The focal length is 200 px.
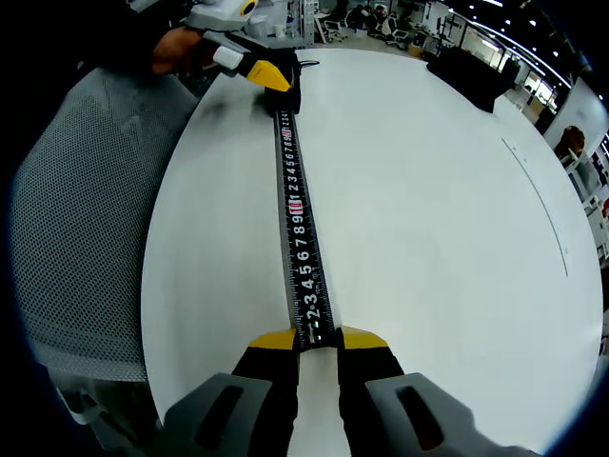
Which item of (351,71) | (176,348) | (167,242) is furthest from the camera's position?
(351,71)

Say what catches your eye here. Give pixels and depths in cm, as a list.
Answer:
- blade [297,219]: 15.0 cm

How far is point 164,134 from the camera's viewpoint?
213 mm

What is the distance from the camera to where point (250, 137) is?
0.689 feet

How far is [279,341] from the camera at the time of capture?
87mm

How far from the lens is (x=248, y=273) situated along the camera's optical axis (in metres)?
0.145

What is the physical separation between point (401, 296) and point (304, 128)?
0.665ft

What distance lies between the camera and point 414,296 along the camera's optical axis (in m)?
0.135

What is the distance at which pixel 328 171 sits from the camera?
18.4 cm

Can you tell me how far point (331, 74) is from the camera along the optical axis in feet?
0.966

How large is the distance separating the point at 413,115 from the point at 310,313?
0.968 ft

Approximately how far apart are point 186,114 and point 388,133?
1.074 feet

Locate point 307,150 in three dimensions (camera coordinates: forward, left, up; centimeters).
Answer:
(19.7, 0.5, 8.6)

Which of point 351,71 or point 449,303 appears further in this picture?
point 351,71

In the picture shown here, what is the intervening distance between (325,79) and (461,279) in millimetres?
361

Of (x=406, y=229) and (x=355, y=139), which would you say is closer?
(x=406, y=229)

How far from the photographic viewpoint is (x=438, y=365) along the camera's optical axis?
110 millimetres

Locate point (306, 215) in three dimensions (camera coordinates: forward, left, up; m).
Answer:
(0.153, 0.004, 0.014)
